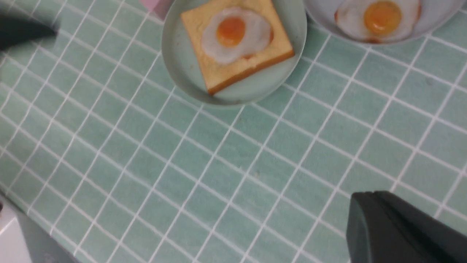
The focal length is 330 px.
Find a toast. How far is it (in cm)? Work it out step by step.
Position in the image: (221, 75)
Edge pixels: (196, 54), (278, 18)
Span in pixels = √((278 − 196)² + (54 − 18)²) = 90 px
Physical span ≈ 11.3 cm
Distance from the camera = focal length × physical span / span in pixels = 330 × 11.3 / 90 = 41.4 cm
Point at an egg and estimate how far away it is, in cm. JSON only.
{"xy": [377, 21], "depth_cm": 38.3}
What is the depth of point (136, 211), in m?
0.44
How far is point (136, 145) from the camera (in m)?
0.46
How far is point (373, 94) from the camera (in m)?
0.38
